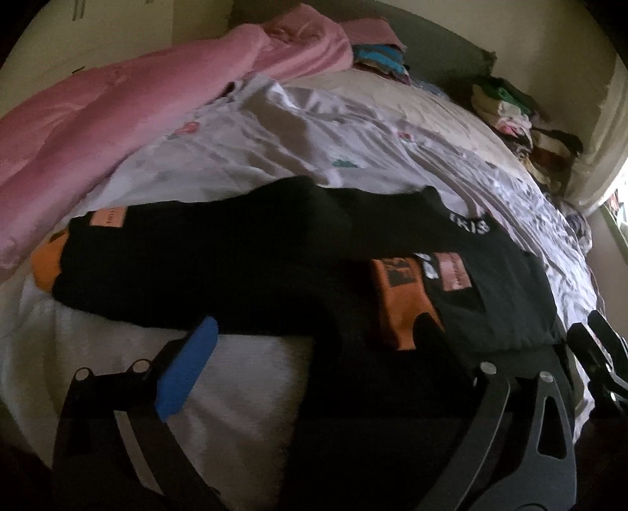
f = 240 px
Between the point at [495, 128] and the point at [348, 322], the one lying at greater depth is the point at [495, 128].
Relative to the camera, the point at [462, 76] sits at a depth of 1240 mm.
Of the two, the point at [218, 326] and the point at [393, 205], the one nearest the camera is the point at [218, 326].
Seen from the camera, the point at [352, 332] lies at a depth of 163 mm.
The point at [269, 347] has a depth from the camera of 164 mm.
